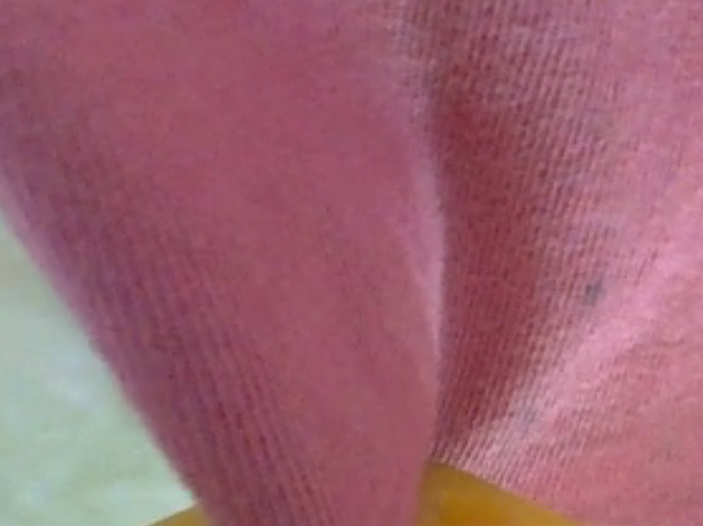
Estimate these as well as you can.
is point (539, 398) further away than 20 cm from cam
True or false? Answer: False.
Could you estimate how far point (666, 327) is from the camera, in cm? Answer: 12.9
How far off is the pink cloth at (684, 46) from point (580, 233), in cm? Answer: 2.5
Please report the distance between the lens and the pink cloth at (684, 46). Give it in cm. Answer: 11.3
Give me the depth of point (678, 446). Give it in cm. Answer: 13.9
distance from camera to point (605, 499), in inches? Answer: 5.6
